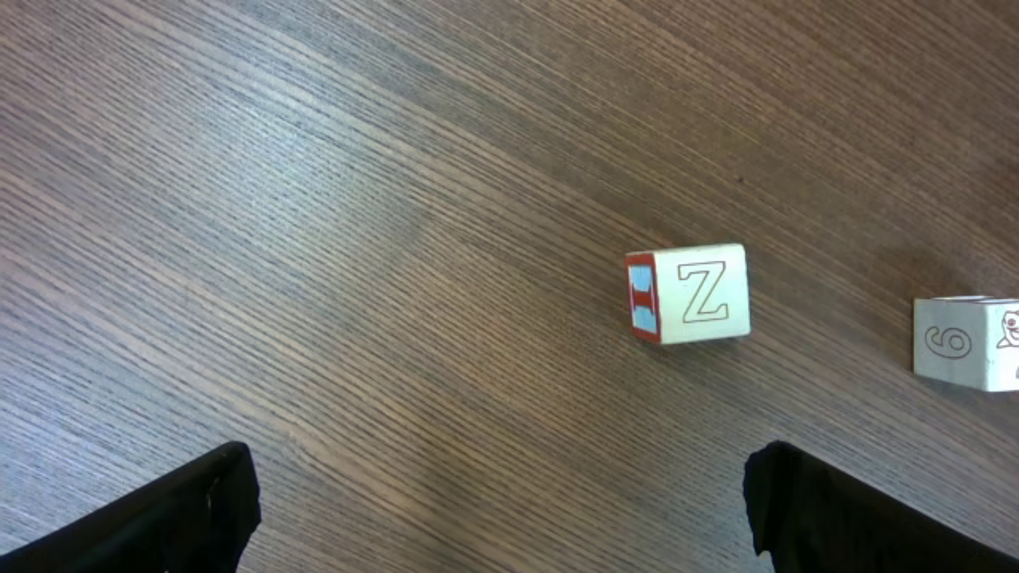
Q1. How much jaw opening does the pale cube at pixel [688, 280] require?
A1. Somewhere near 1.5 in.

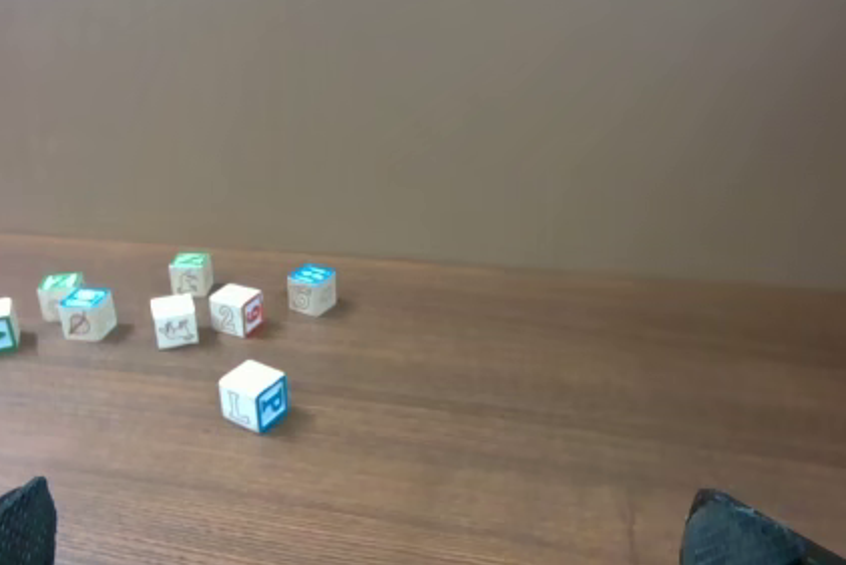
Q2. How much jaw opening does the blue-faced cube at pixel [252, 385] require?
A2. Somewhere near 1.8 in.

